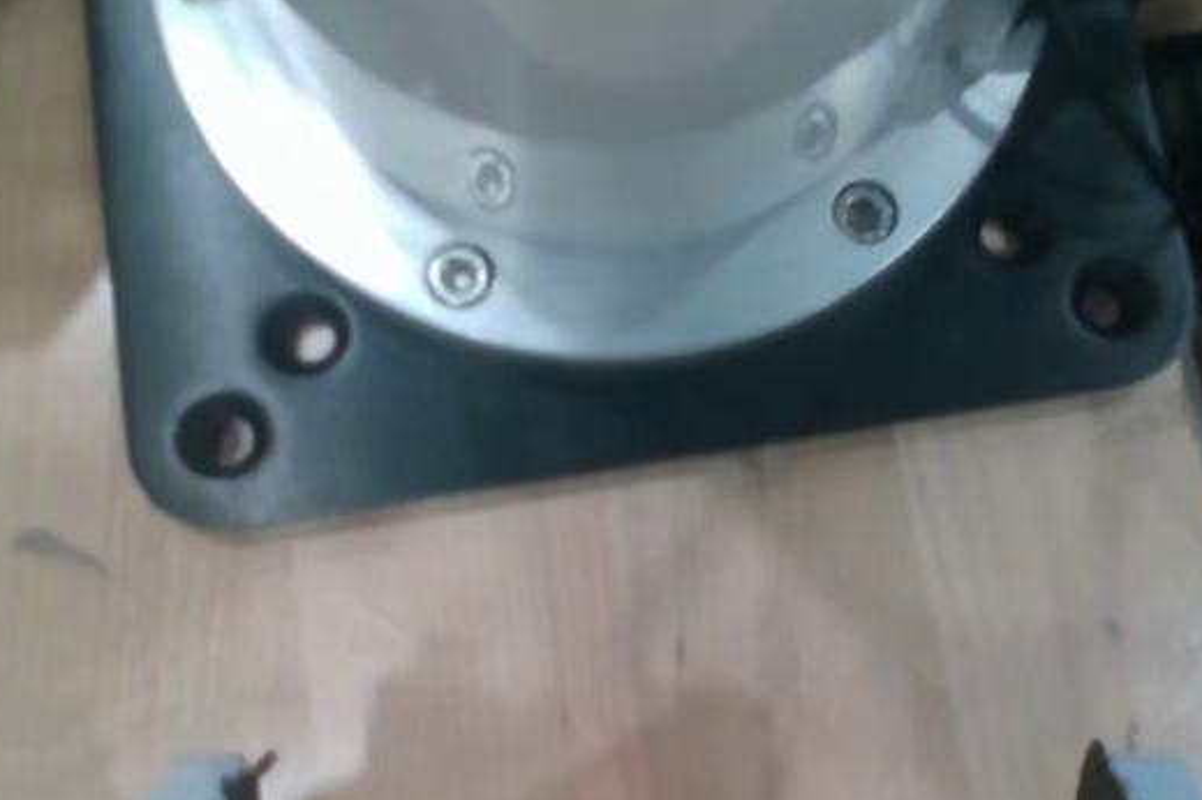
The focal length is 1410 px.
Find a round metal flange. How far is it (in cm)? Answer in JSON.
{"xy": [754, 253], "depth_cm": 15.7}
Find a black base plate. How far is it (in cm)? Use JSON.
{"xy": [419, 415], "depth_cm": 19.0}
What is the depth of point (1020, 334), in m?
0.197
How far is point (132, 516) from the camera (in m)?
0.191
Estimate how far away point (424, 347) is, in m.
0.178
